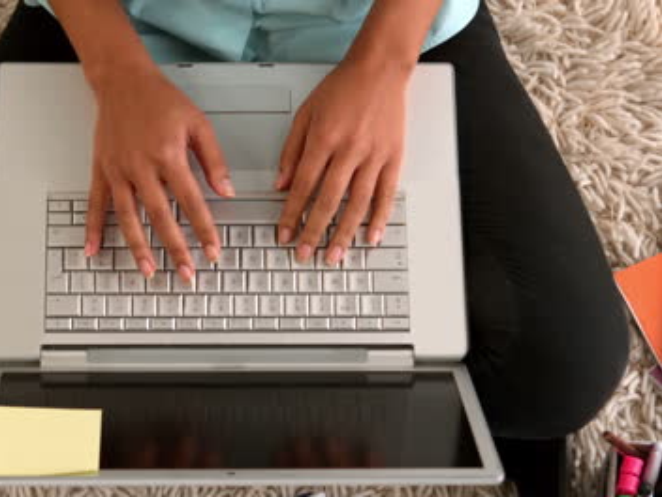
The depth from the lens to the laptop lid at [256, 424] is 1012 mm.
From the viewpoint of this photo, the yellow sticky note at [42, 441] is 983 mm away.
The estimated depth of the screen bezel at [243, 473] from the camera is 970 mm.
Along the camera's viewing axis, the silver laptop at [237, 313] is 1051 mm out.
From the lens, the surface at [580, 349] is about 1096 mm away.
